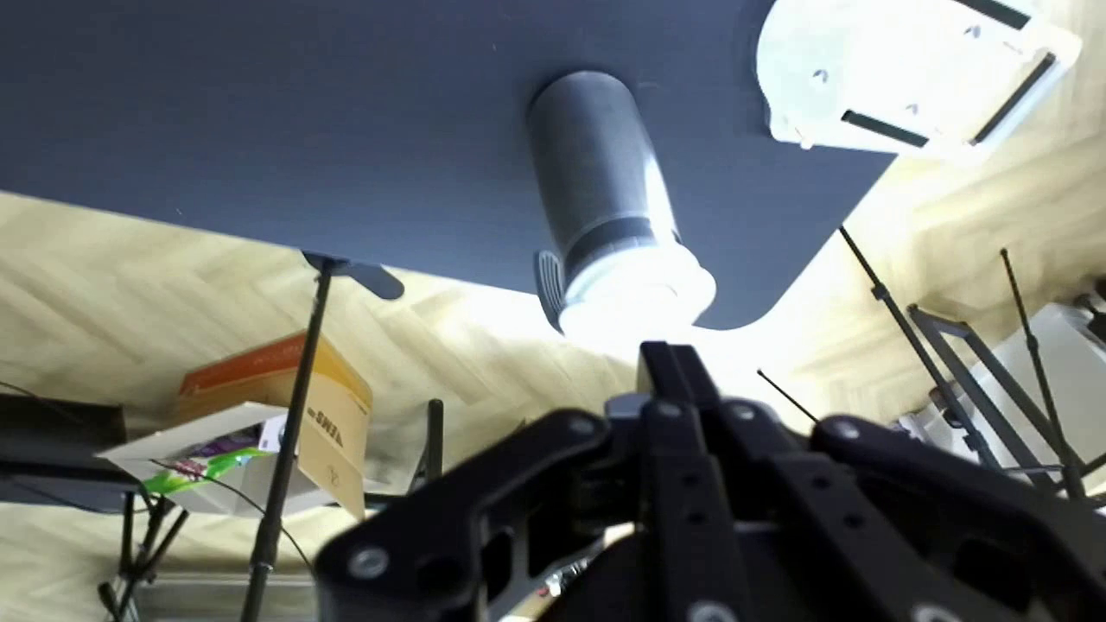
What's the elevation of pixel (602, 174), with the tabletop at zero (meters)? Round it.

0.15 m

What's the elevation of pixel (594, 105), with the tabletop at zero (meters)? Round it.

0.06 m

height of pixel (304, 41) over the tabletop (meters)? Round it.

0.00 m

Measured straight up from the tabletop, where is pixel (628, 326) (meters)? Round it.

0.23 m

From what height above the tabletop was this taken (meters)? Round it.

0.51 m

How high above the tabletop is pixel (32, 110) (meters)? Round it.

0.00 m

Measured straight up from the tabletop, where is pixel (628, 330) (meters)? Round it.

0.23 m

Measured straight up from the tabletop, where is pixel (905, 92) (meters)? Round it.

0.02 m

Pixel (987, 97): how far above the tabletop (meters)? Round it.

0.02 m

